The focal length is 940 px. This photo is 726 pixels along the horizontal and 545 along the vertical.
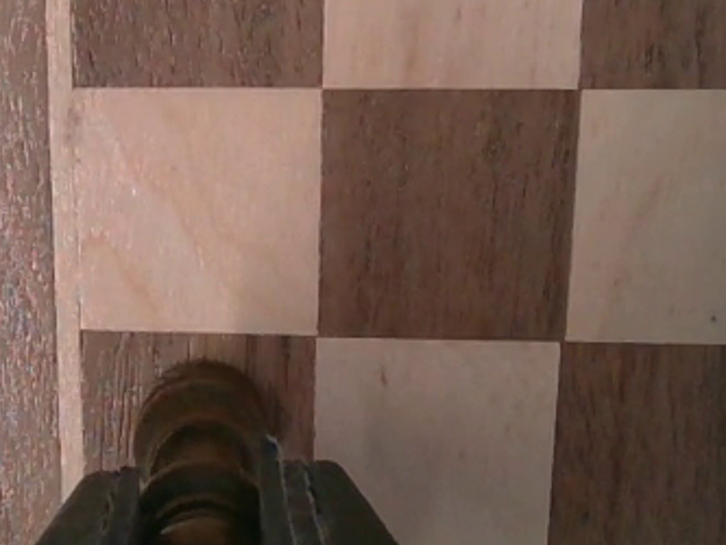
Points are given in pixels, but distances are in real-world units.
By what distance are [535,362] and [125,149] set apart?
0.057 meters

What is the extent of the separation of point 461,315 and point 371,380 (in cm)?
1.4

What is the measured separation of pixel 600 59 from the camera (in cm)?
11.2

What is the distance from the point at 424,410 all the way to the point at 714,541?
40 mm

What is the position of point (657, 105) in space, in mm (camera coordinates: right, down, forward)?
(33, -20, 114)

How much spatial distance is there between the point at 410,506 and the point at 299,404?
2.0cm

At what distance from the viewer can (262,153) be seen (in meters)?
0.112

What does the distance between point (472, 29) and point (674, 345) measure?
46 millimetres

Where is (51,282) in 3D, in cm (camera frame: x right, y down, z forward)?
(-3.9, 0.1, 11.4)

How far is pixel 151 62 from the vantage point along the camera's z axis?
0.353ft

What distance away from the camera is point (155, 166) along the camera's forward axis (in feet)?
0.364

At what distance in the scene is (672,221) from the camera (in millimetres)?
118

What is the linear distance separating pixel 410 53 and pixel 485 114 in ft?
0.037

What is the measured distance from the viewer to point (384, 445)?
12.3 cm

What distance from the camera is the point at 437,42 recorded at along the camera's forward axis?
0.110 metres

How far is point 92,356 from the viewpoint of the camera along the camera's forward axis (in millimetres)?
117

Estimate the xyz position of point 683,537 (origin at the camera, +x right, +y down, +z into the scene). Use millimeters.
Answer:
(39, 33, 129)

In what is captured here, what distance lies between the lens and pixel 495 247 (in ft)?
0.383
